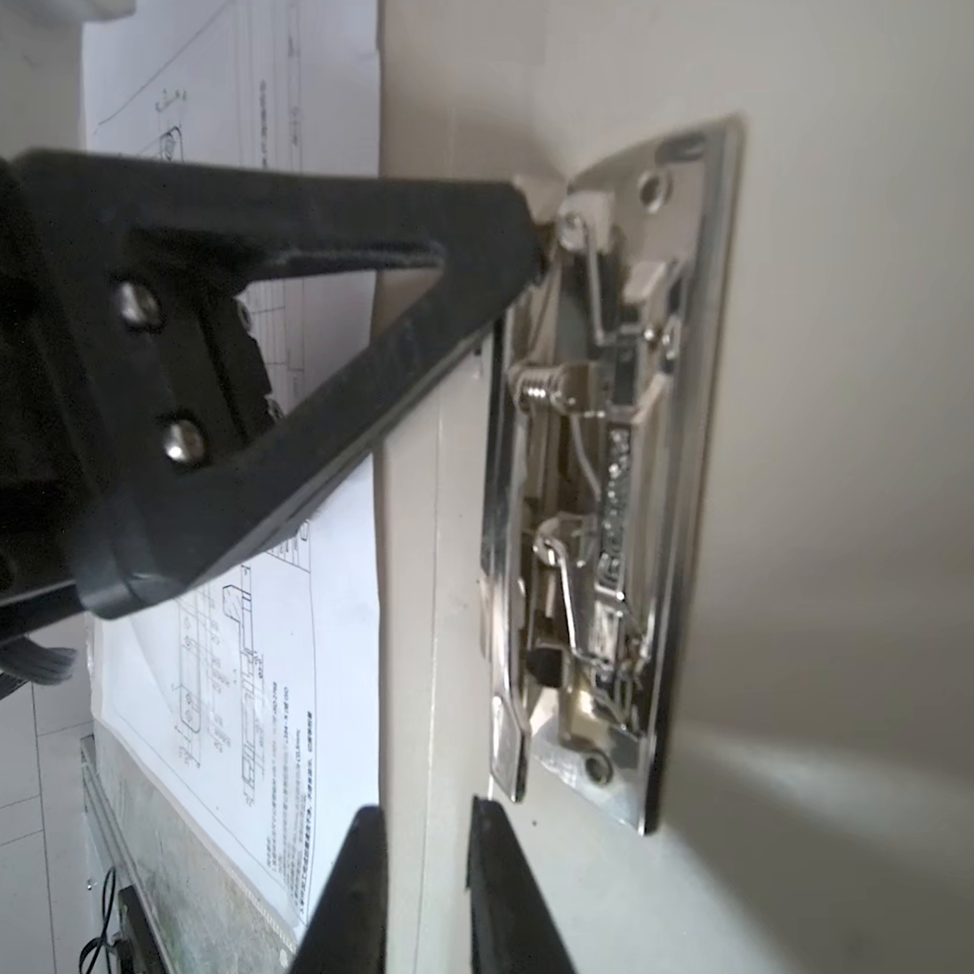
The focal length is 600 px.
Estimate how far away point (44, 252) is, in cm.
9.8
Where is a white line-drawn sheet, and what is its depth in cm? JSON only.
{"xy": [236, 679], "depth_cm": 23.1}
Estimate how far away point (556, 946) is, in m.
0.064
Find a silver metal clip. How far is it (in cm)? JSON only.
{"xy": [609, 337], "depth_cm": 9.5}
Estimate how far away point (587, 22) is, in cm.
9.1
